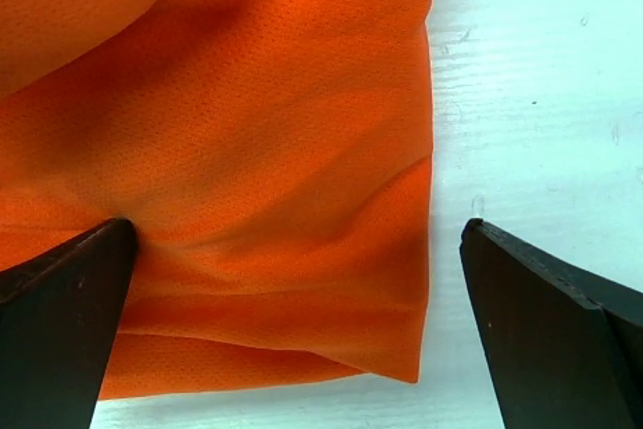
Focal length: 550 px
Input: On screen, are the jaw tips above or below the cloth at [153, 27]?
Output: Below
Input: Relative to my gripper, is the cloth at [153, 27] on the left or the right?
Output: Left
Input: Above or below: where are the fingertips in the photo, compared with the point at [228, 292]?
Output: Above
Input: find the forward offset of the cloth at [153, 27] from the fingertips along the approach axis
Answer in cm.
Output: Approx. 1.8 cm
